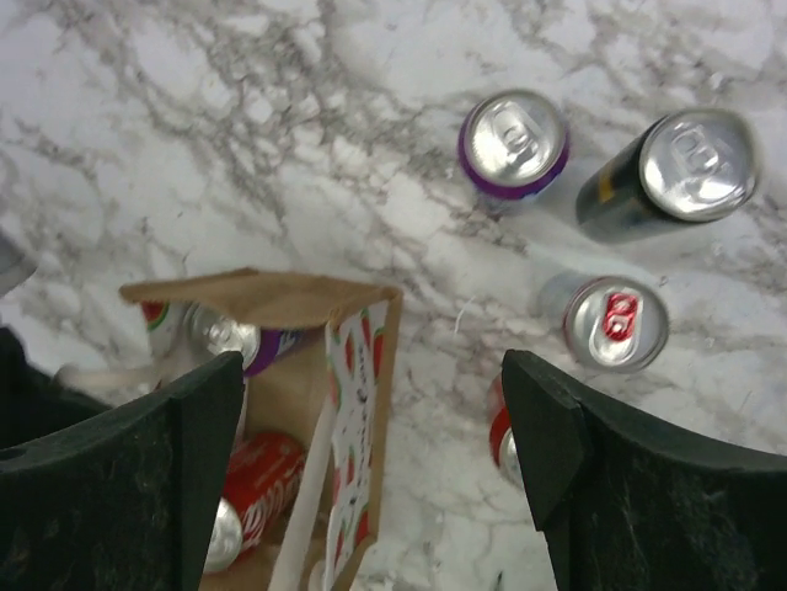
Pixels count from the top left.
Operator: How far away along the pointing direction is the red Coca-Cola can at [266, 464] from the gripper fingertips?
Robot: 56 millimeters.
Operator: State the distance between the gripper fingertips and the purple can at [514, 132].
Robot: 177 millimeters.
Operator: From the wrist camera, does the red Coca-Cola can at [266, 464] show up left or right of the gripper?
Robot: Left.
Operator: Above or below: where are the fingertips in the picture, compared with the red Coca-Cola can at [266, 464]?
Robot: Above.
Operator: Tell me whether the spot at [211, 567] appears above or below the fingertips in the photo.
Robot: Below.
